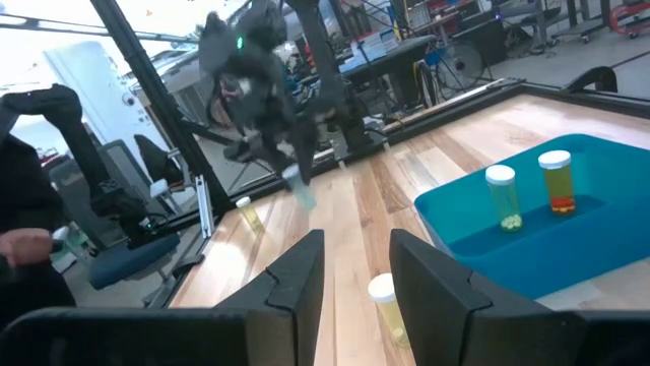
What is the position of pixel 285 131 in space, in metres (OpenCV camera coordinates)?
(-0.054, -0.070, 0.441)

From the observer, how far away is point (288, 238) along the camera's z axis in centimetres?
54.5

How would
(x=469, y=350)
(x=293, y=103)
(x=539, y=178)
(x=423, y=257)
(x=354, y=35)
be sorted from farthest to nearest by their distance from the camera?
(x=354, y=35), (x=293, y=103), (x=539, y=178), (x=423, y=257), (x=469, y=350)

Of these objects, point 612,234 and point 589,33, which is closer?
point 612,234

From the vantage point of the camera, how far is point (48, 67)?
2.987 metres

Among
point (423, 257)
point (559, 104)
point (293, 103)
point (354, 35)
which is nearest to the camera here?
point (423, 257)

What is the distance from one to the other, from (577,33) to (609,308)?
17.964ft

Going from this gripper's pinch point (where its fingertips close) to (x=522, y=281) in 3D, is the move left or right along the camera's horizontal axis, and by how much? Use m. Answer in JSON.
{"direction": "right", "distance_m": 0.142}

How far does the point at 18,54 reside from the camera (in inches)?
113.19

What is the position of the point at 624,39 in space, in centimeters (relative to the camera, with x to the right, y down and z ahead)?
(319.9, -156.2, 352.9)

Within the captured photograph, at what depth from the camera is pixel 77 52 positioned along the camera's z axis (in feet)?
10.233

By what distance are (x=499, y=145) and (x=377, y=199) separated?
0.704ft

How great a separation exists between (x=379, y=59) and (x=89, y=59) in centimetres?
324.8

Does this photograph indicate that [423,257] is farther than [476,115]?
No

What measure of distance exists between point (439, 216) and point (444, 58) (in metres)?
3.429

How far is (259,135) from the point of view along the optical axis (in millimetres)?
439

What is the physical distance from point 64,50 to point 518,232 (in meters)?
3.996

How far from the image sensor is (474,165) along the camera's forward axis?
1.674 ft

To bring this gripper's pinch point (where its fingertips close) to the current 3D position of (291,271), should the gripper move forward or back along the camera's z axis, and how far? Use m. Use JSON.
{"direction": "back", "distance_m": 0.035}

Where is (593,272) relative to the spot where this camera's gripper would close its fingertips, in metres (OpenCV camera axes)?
(0.202, 0.052, 0.151)

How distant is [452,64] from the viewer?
132.29 inches

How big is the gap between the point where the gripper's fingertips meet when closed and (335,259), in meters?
0.337

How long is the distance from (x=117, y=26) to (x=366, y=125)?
0.540m

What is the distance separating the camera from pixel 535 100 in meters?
0.642

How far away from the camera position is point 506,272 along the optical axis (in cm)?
24.9

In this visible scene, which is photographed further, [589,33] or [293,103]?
[589,33]

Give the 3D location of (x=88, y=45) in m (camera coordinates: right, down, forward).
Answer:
(-2.307, -1.350, 3.175)
